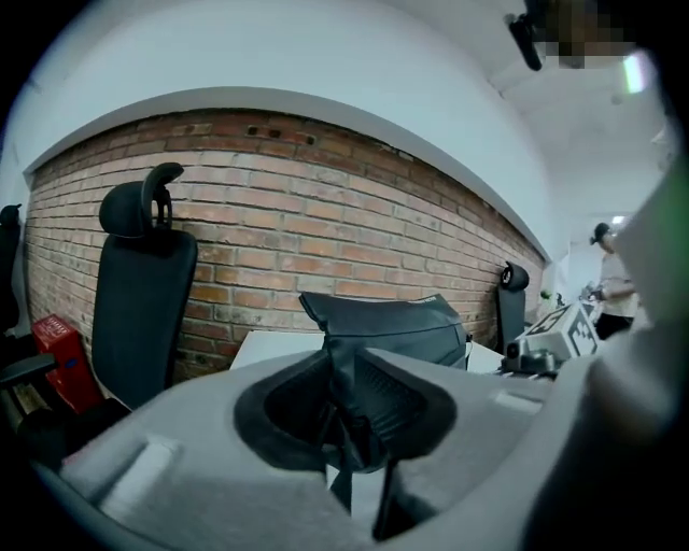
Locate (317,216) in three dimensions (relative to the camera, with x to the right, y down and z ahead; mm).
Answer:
(-80, -170, 474)

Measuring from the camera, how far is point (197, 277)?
0.385 metres

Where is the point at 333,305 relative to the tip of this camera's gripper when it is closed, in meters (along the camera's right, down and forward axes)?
(-0.019, -0.018, 0.063)

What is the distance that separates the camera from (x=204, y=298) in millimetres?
396

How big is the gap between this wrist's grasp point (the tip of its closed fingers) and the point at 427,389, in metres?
0.059

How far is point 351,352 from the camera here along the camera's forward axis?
149mm

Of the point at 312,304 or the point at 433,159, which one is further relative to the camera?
the point at 433,159

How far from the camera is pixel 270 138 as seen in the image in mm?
400

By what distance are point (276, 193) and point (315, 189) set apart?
0.394 ft

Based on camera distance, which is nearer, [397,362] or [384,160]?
[397,362]

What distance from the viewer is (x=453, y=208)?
2.098ft

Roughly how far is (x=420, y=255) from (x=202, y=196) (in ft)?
2.536

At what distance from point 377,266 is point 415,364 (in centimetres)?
47.7

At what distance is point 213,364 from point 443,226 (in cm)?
102.9

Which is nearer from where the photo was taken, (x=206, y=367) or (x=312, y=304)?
(x=312, y=304)

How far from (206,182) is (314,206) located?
0.348 meters

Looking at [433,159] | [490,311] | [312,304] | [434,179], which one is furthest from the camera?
[490,311]

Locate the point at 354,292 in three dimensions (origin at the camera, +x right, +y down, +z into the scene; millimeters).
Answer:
(37, 65, 534)

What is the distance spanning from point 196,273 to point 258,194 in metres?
0.301

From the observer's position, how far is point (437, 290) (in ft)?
2.138

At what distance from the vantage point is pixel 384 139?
449 millimetres

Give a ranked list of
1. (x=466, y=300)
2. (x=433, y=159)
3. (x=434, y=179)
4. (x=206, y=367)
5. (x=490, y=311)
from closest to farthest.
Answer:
(x=206, y=367) → (x=433, y=159) → (x=434, y=179) → (x=466, y=300) → (x=490, y=311)

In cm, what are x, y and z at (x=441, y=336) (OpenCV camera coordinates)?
(15.8, 10.2, 22.8)

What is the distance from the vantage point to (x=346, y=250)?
0.510m

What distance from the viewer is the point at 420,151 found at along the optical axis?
0.466m

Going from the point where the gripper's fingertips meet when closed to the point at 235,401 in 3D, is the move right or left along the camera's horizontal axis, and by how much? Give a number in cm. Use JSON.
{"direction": "left", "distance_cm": 5.1}

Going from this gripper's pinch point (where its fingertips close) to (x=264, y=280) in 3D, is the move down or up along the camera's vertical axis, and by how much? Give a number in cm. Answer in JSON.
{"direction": "up", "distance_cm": 3.1}
